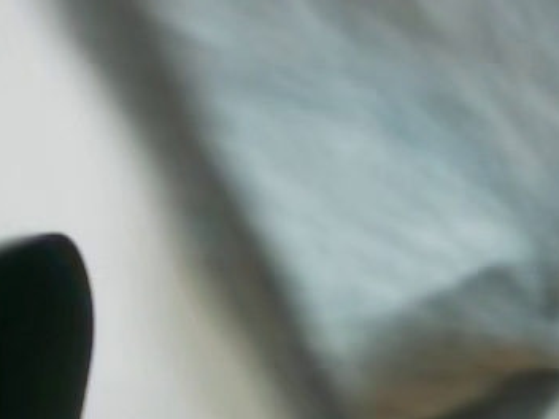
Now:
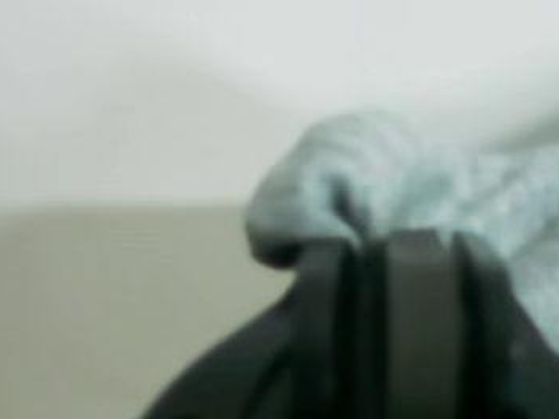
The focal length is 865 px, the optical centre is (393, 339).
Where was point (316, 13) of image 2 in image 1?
out of view
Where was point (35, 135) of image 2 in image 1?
out of view
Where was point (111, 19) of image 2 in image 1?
out of view
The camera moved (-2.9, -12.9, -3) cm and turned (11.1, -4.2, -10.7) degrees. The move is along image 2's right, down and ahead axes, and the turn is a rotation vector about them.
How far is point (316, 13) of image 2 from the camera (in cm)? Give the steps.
In image 1: out of view, so can't triangulate
Depth by eye: about 19.7 cm
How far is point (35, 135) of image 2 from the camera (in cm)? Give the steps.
In image 1: out of view, so can't triangulate
Depth by eye: about 21.4 cm
